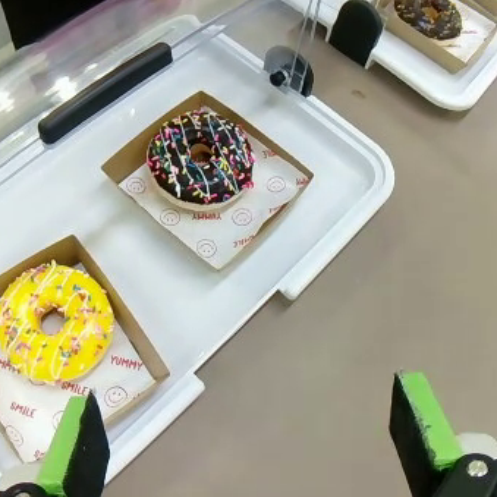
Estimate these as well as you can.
Question: From where the camera stands, is the white tray at (49,195) or the yellow donut at (62,356) closer?
A. the white tray
B. the yellow donut
Answer: B

Question: Let me know the depth of the cardboard box at (491,5).
A. 0.451 metres
B. 0.651 metres
Answer: B

Question: Measure the width of the sprinkled chocolate donut at (201,160) from the image.
A. 0.389 metres
B. 0.090 metres
C. 0.187 metres
D. 0.808 metres
Answer: B

Question: Where along the depth axis is the paper at (219,233), counting from the camera?
A. 0.465 metres
B. 0.077 metres
C. 0.255 metres
D. 0.140 metres
Answer: A

Question: What's the depth to the sprinkled chocolate donut at (201,160)?
A. 0.475 metres
B. 0.272 metres
C. 0.156 metres
Answer: A

